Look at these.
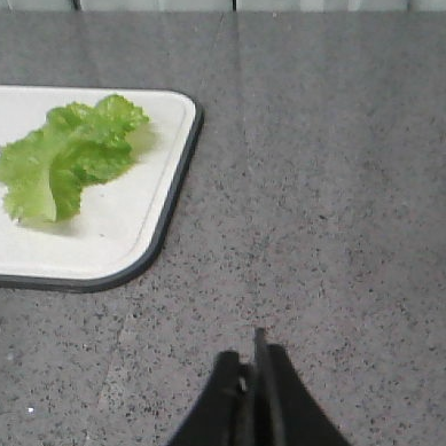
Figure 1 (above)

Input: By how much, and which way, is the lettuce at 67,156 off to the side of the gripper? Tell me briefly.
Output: About 144 mm left, I think.
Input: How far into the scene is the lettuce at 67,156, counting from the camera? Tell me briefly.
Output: Depth: 448 mm.
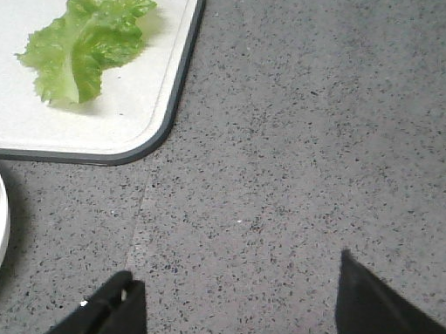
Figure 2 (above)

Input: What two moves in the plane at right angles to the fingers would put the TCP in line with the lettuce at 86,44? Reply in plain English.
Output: Needs 135 mm left and 50 mm up to point at the lettuce at 86,44.
